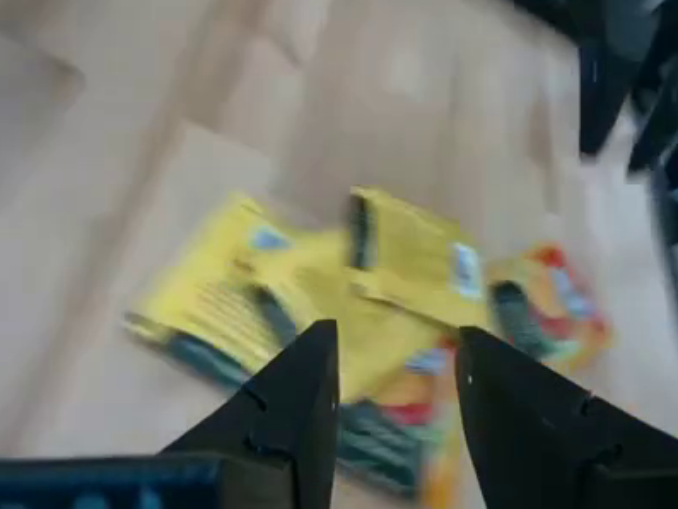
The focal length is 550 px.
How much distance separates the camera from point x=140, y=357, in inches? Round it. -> 7 in.
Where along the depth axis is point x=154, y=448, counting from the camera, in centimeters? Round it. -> 18 cm.
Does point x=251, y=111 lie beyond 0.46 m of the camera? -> No.
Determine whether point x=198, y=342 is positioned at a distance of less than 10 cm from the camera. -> No.
